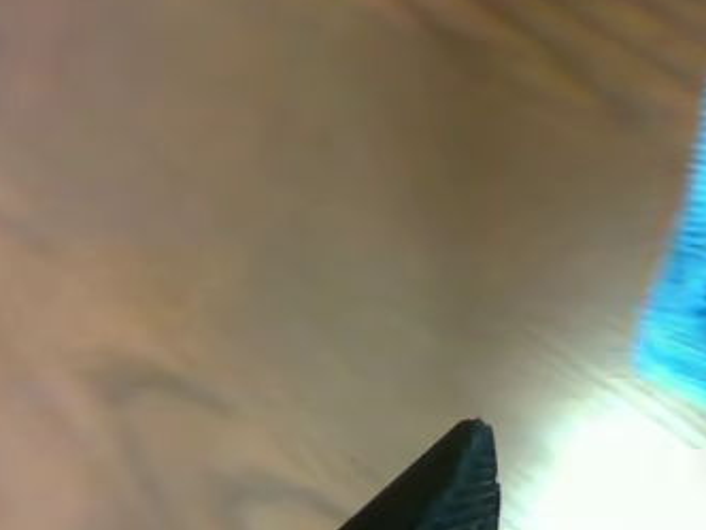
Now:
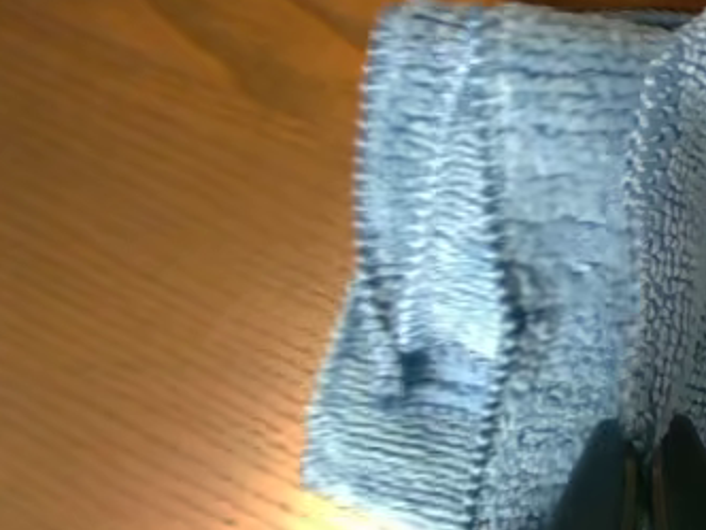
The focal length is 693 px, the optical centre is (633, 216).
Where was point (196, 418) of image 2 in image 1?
[565, 323]
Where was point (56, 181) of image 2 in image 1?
[492, 170]
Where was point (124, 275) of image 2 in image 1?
[528, 229]
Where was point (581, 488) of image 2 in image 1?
on the gripper
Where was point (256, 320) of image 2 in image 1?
[608, 262]
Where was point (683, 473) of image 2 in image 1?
on the gripper
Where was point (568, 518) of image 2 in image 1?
on the gripper
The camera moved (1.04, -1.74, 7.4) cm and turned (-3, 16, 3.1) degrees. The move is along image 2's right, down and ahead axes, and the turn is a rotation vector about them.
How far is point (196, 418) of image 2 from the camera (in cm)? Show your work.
Match in image 1: (565, 323)
Lens distortion: small
With the camera's turn undone = (565, 323) rotated by (3, -16, -3.1) degrees = (365, 301)
Shift in x = 365 - 196 = 169 px
Pixels from centre = 365 - 633 = -268 px
Depth = (focal length * move right - pixels from centre * move ahead) / shift = (693 * 1.04 - (-268) * 7.4) / 169 = (720.72 - (-1983.2)) / 169 = 2703.92 / 169 = 16.0 cm
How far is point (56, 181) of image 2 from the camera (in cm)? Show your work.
Match in image 1: (492, 170)
Lens distortion: too large to triangulate
Estimated depth ~ 15.7 cm
